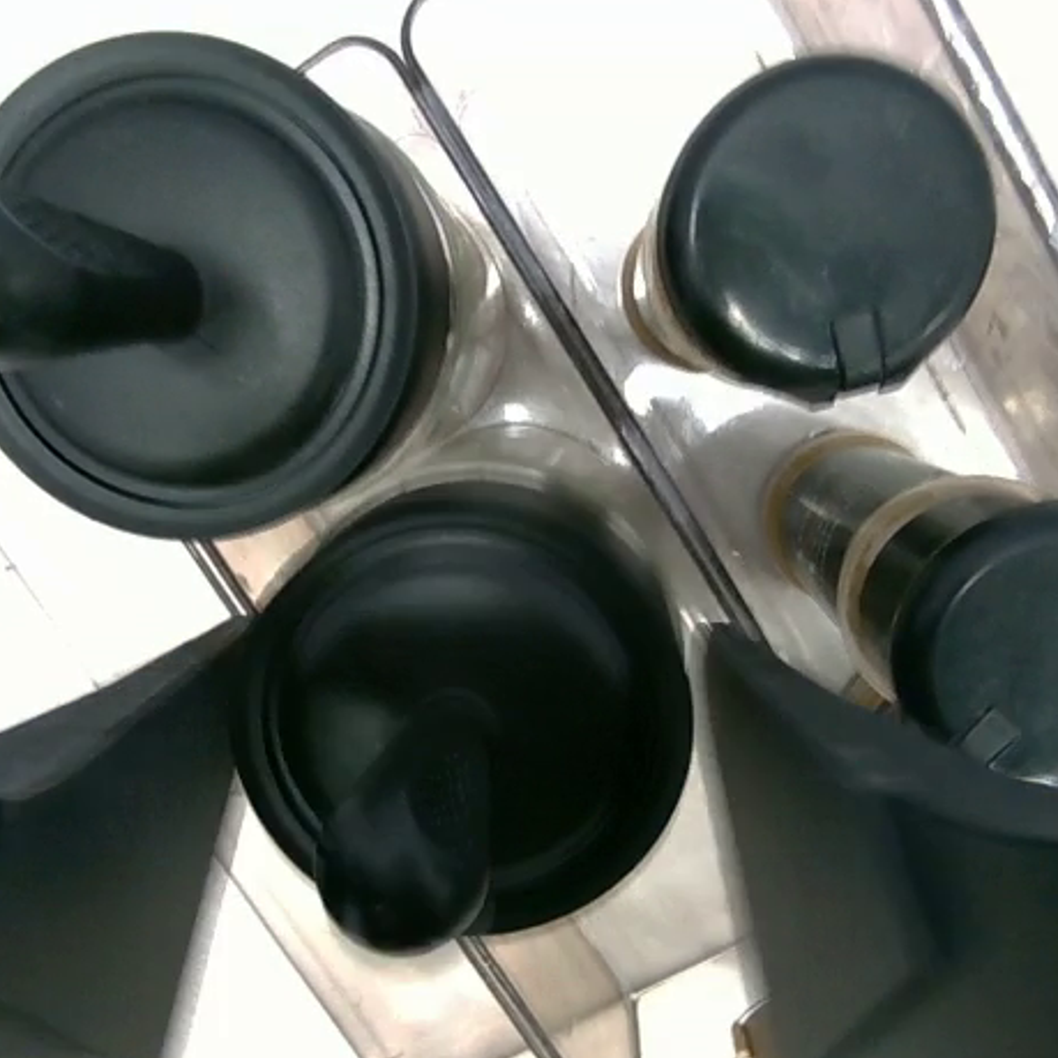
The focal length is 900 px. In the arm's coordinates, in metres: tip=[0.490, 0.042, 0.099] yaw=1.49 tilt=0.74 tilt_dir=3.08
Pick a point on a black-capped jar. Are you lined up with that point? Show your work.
Black-capped jar: pixel (464, 773)
Going straight down, the gripper lands at: (480, 638)
Error right in the picture ≈ 0.002 m
Error up in the picture ≈ -0.001 m
Picture right, in the arm's axes = (cos(yaw), sin(yaw)) = (cos(1.49), sin(1.49)) = (0.081, 0.997)
Picture up, in the arm's axes = (-sin(yaw), cos(yaw)) = (-0.997, 0.081)
Move = error right · picture right + error up · picture up = 0.002 · (0.081, 0.997) + (-0.001) · (-0.997, 0.081) = (0.001, 0.002) m
New position = tip + move = (0.490, 0.042) + (0.001, 0.002) = (0.491, 0.044) m
Length of the move = √(0.001² + 0.002²) = 0.002 m
Lined up (within 0.02 m)? 0.002 < 0.02, so yes
